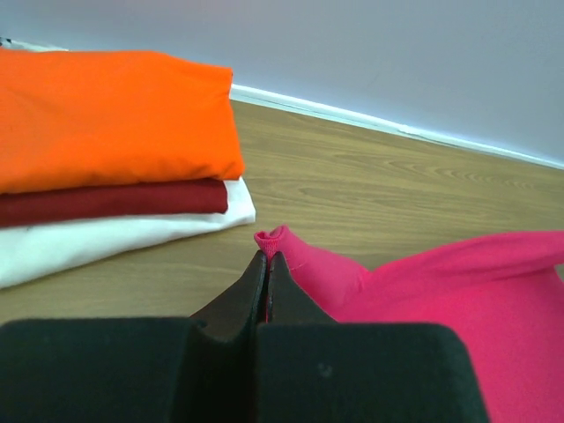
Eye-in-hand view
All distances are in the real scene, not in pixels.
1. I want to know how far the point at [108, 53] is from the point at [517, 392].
roughly 61.1 cm
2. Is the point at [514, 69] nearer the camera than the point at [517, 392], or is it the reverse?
the point at [517, 392]
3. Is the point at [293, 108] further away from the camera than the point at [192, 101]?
yes
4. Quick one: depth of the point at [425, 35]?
roughly 46.4 cm
